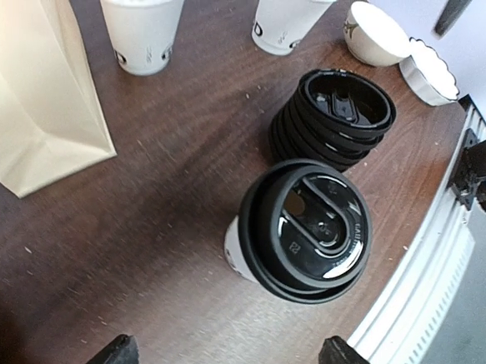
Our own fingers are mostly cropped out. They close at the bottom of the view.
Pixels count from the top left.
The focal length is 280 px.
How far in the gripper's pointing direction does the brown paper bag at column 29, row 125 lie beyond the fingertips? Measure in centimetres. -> 12.2cm.
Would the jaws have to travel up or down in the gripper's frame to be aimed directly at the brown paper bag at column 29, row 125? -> Go up.
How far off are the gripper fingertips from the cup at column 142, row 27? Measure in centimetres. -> About 25.3cm straight-line.
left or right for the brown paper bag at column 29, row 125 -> Left, I think.
